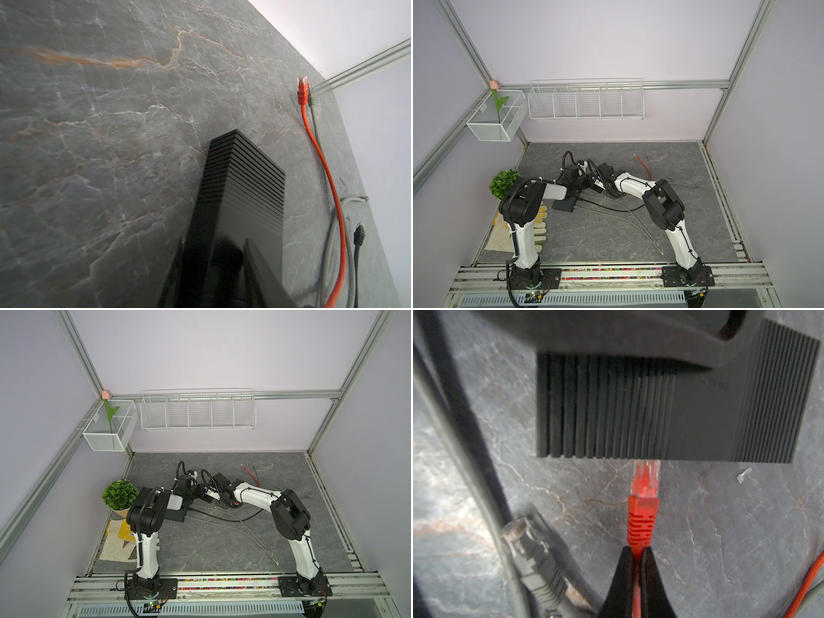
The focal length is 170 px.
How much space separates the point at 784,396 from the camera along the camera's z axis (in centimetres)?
8.4

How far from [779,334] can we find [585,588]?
0.166 metres

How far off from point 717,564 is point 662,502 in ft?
0.264

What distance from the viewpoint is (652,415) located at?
0.227 feet

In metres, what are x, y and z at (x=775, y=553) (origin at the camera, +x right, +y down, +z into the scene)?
(0.155, 0.083, 0.159)

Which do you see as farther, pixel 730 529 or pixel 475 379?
pixel 730 529

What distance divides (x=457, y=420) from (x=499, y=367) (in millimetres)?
27

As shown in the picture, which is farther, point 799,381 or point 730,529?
point 730,529

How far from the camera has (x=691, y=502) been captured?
0.118 meters

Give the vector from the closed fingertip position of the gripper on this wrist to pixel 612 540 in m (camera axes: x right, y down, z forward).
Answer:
(-0.011, -0.004, 0.012)

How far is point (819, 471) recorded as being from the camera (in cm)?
15.2

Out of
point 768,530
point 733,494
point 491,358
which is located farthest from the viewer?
point 768,530

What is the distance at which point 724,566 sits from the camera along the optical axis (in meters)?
0.142

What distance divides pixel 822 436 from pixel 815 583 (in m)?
0.181

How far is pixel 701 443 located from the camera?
0.077 m

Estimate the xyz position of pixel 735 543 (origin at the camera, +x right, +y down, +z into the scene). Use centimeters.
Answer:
(9.9, 6.3, 13.9)

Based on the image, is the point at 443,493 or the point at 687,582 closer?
the point at 443,493

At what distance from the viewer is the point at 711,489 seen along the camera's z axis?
120 mm

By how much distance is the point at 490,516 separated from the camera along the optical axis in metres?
0.086

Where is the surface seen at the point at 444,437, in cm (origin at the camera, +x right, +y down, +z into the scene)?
(-6.8, -1.0, 7.5)

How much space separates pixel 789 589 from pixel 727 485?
172 millimetres

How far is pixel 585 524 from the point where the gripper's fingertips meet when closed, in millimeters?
31

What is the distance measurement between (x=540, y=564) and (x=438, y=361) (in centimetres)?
8.8

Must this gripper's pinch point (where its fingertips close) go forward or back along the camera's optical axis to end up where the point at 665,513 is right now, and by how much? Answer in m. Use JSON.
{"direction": "forward", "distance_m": 0.018}

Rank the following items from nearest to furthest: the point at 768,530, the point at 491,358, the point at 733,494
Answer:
1. the point at 491,358
2. the point at 733,494
3. the point at 768,530

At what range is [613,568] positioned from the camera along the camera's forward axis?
113 millimetres

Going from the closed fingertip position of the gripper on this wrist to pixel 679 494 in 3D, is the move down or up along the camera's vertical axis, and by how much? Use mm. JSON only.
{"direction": "up", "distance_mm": 28}
